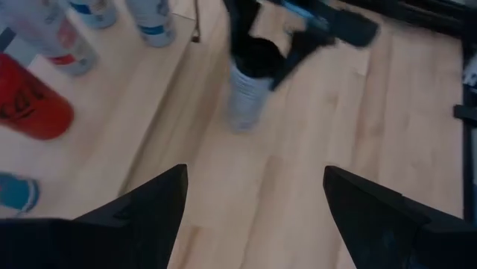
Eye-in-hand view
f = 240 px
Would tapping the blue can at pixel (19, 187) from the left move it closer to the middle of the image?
yes
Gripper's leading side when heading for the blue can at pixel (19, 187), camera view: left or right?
left
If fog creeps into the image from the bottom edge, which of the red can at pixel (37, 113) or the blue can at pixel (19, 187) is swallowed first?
the blue can
